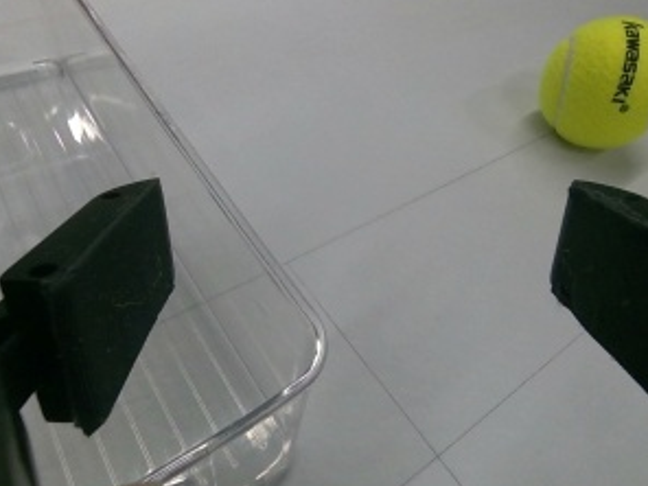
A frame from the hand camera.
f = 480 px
What's the range from the camera to the ball seen at (x=611, y=82)? Measure in inches. Around 8.9 inches.
Distance from the ball seen at (x=611, y=82) to point (x=480, y=167)? Measure in inches. Around 2.8 inches.
For this image, is the camera closer to point (x=112, y=469) or not, when compared with point (x=480, y=167)? True or false? True.
which is deeper point (x=329, y=473) or point (x=213, y=272) Point (x=213, y=272).
Which is closest to the camera between point (x=467, y=371) and point (x=82, y=463)? Point (x=82, y=463).
